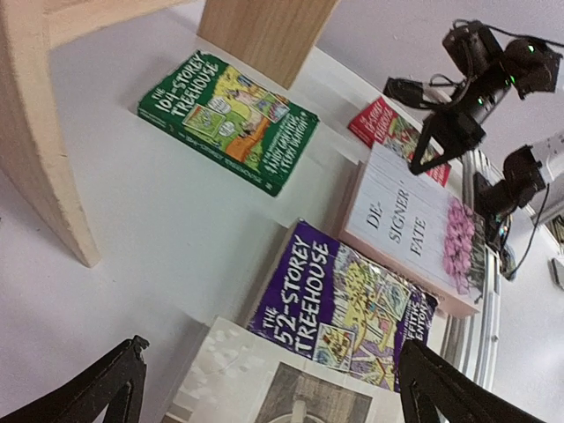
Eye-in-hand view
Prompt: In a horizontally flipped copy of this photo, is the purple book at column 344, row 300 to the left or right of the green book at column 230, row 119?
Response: left

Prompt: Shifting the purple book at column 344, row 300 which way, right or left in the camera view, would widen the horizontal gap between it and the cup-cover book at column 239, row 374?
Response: right

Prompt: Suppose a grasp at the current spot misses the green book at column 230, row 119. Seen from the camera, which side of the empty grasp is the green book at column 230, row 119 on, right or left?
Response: left

